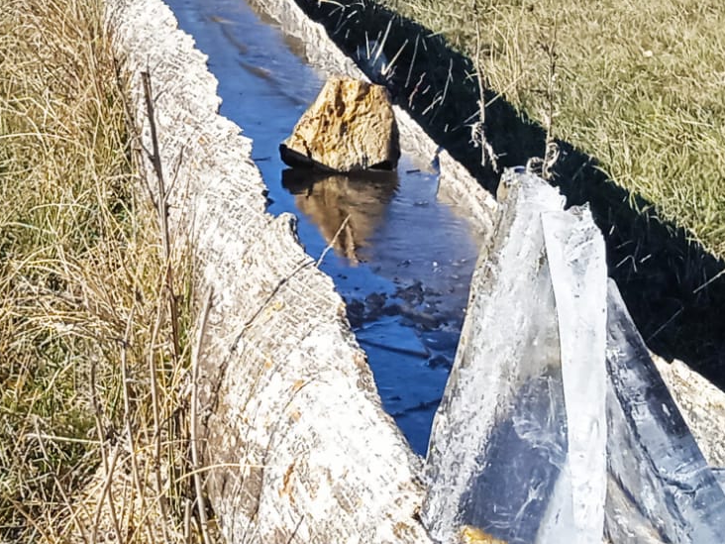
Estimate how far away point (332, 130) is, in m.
3.744
